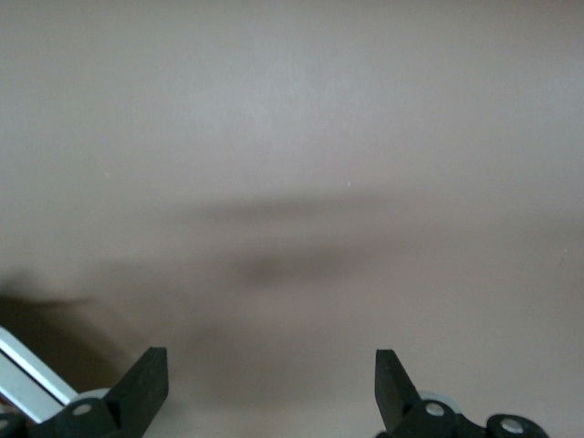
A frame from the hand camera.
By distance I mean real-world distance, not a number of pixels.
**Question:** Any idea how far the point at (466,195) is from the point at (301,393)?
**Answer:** Around 40.4 centimeters, point to point.

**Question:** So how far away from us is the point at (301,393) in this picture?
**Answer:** The camera is 58.0 centimeters from the point at (301,393).

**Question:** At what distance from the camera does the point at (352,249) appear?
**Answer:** Close to 51.9 centimeters.

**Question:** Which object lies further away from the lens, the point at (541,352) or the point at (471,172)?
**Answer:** The point at (541,352) is deeper.

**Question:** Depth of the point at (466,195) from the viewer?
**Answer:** 50.4 centimeters or so.

